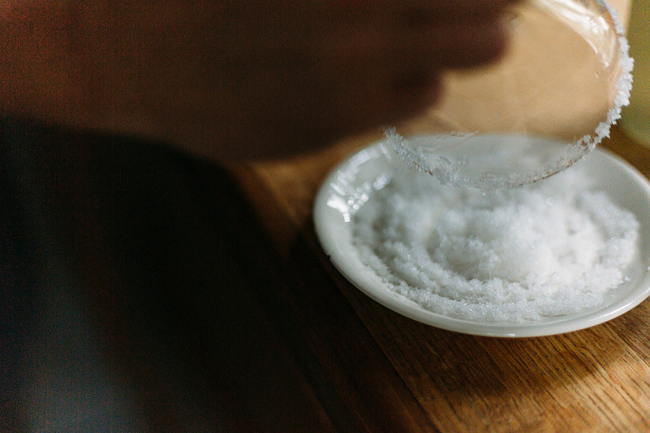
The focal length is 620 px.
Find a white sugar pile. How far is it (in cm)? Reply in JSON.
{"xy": [497, 245], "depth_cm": 23.8}
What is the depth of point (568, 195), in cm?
26.7
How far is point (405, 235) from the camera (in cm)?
25.7
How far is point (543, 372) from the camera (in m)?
0.207
